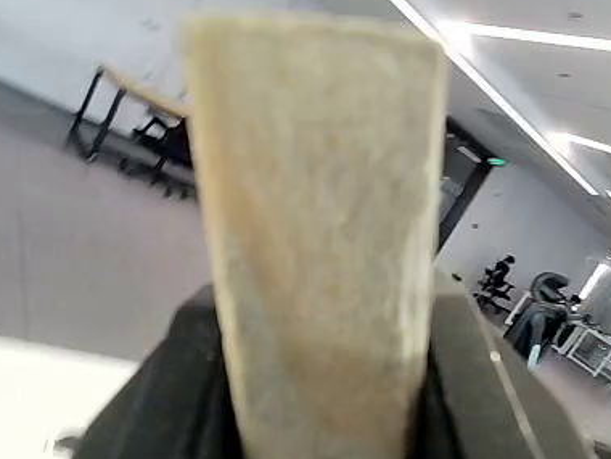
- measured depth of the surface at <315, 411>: 0.060 m
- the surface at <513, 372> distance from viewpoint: 0.061 m
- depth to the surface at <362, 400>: 0.060 m
